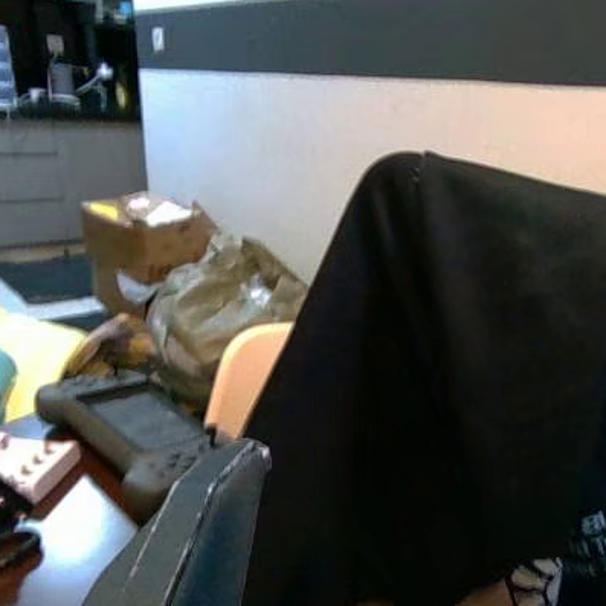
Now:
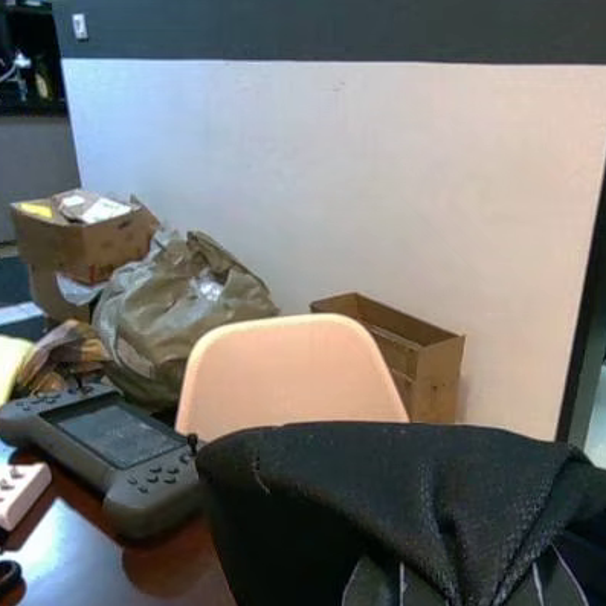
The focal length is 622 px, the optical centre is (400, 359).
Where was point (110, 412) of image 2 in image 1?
[141, 399]
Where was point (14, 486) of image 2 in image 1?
[45, 460]
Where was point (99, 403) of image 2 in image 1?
[133, 390]
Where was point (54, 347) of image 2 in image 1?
[104, 338]
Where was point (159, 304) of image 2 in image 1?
[210, 305]
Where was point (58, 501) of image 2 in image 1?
[84, 478]
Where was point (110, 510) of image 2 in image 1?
[128, 490]
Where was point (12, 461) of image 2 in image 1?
[48, 438]
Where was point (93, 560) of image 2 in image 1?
[110, 537]
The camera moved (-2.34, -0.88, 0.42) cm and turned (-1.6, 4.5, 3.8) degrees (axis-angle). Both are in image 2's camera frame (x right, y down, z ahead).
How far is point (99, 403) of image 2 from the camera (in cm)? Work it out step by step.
Match in image 1: (133, 390)
Lens distortion: small
With the camera's turn undone = (133, 390) rotated by (1.6, -4.5, -3.8) degrees = (76, 393)
Shift in x = 76 - 99 = -23 px
Pixels from centre = 76 - 400 = -324 px
Depth = (focal length · move right - pixels from centre · move ahead) / shift = (622 · (-2.34) - (-324) · 0.42) / (-23) = (-1455.48 - (-136.08)) / (-23) = -1319.4 / (-23) = 57.4 cm
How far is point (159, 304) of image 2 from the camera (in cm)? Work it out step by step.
Match in image 1: (210, 305)
Lens distortion: small
With the camera's turn undone = (210, 305) rotated by (1.6, -4.5, -3.8) degrees = (151, 300)
Shift in x = 151 - 159 = -8 px, too small to triangulate
Depth ≈ 177.2 cm
